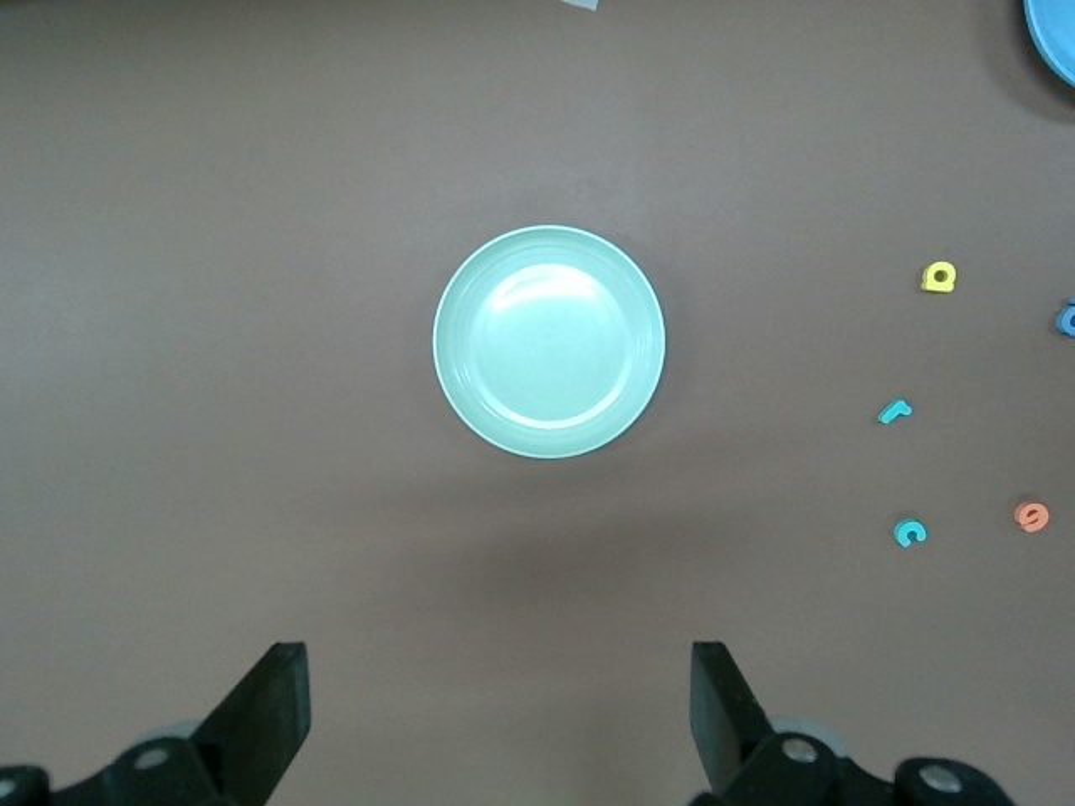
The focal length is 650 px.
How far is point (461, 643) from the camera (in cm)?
61.9
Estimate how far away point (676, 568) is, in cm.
60.2
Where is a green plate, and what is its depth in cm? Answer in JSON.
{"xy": [550, 326], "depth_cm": 56.8}
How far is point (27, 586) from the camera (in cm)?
62.5
